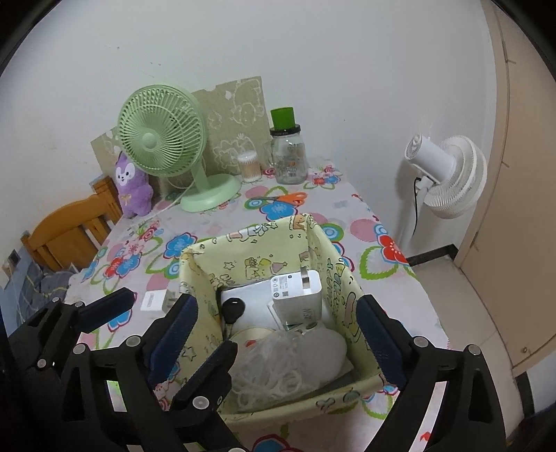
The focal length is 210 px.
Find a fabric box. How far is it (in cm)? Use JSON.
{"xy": [315, 229], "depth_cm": 22.3}
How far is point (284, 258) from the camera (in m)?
0.269
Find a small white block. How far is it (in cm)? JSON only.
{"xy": [153, 301], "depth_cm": 27.4}
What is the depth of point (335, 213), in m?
0.400
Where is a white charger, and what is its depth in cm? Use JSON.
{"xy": [295, 294], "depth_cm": 18.3}
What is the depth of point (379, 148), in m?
0.612
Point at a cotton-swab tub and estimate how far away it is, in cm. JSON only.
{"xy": [248, 167], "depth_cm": 53.7}
